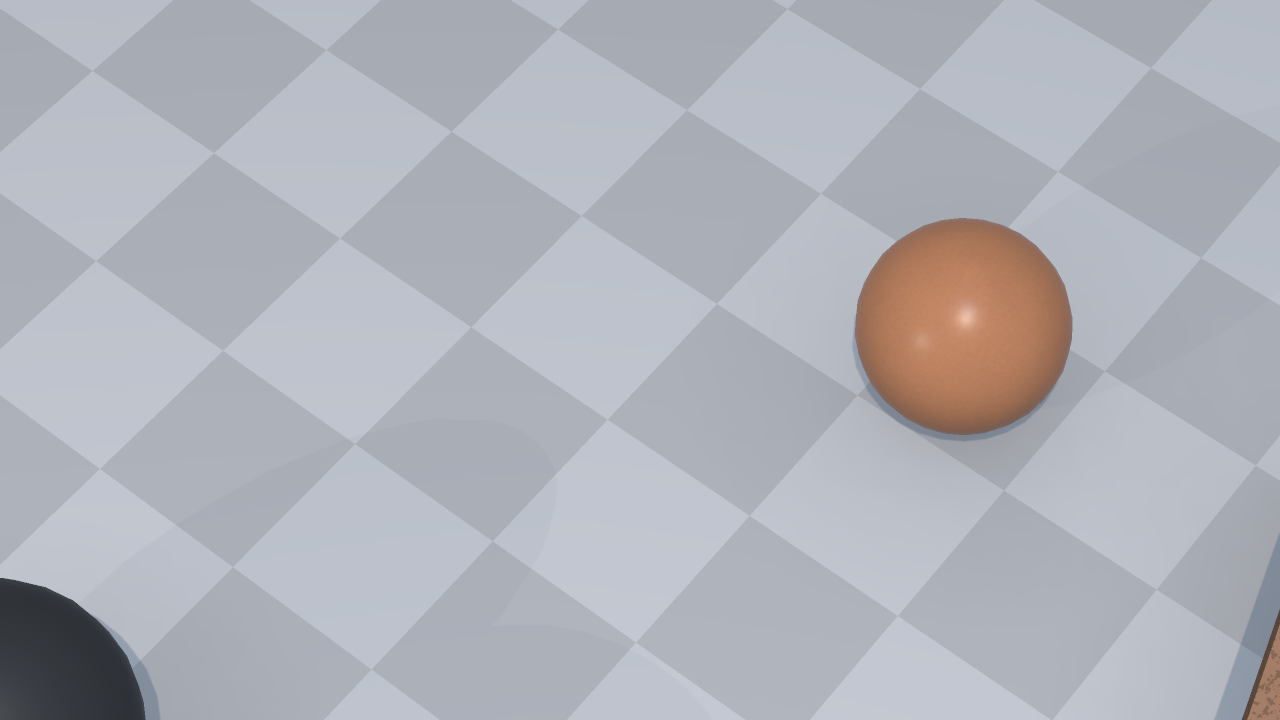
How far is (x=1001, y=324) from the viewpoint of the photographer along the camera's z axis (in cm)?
57.7

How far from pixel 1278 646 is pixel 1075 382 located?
12.6 cm

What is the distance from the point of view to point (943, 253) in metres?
0.582

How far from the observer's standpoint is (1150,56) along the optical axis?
0.662 meters

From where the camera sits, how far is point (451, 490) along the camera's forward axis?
0.602 metres

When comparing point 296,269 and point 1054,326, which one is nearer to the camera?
point 1054,326

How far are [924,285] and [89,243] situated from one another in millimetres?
179

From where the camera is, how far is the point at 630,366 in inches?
24.33

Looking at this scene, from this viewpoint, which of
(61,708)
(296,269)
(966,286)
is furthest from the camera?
(296,269)

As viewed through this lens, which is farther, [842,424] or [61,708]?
[842,424]

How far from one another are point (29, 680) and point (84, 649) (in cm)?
1.4

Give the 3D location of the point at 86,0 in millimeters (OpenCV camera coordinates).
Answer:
(-123, -80, 671)

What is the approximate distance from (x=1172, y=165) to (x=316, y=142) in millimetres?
184

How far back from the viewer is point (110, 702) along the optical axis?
20.82 inches

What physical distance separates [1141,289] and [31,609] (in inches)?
9.46

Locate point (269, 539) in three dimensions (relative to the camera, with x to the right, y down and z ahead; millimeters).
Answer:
(-73, 35, 596)

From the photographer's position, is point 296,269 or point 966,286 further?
point 296,269

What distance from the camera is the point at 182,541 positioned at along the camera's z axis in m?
0.596

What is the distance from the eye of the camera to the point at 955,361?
1.894 feet

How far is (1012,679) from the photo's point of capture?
1.898ft

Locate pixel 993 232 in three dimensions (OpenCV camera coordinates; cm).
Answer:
(6.9, -2.5, 58.7)

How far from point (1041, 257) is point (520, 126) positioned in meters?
0.125

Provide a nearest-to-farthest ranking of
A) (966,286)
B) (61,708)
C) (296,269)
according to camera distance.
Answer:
(61,708), (966,286), (296,269)
